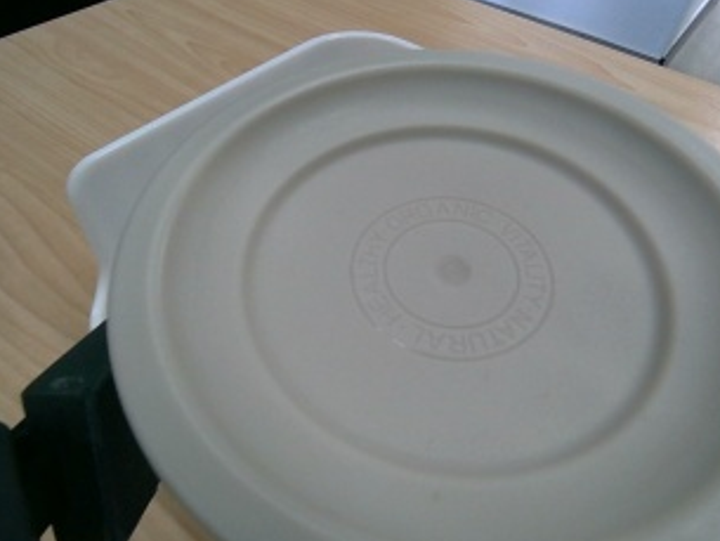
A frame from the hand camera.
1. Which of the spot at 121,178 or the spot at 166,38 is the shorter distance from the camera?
The spot at 121,178.
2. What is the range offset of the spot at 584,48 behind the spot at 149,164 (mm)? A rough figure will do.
222 mm.
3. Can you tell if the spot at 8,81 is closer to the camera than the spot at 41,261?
No.
